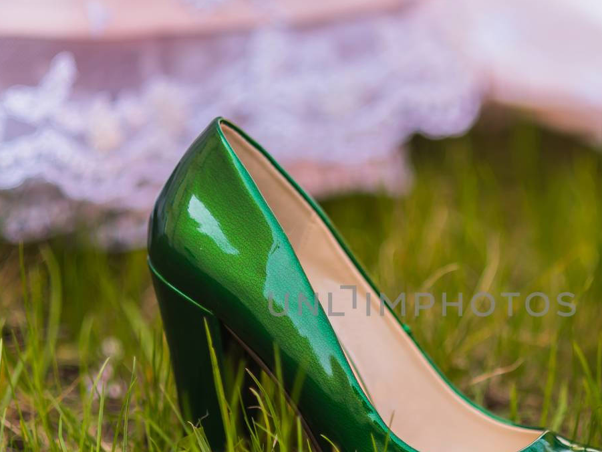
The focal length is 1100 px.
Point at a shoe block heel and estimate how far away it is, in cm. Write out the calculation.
Pixel: (194, 359)
Edges: (154, 269), (220, 450)
Span in the image = sqrt((220 - 154)^2 + (450 - 269)^2) = 193 px
Actual span ≈ 7.7 cm
Depth = focal length * actual span / span in the image = 1100 * 7.7 / 193 = 43.9 cm
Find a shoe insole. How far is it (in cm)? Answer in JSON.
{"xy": [378, 336], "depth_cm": 49.1}
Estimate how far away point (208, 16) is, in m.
0.57
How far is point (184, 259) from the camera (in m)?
0.43
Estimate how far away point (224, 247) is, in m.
0.43
